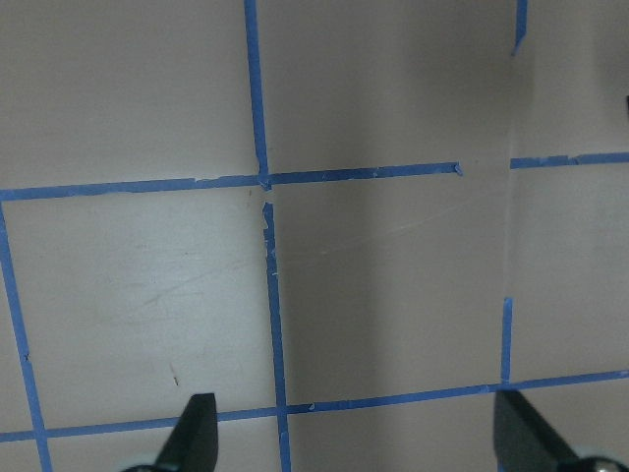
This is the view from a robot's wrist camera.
1. Please report the distance between the lens and the point at [151, 63]. (in centimeters) Number only.
39.4
2. Does the point at [340, 63] appear deeper in the image than the point at [262, 411]?
no
3. From this vantage point, how far off is the point at [218, 398], in centimeters? Number only.
46.6
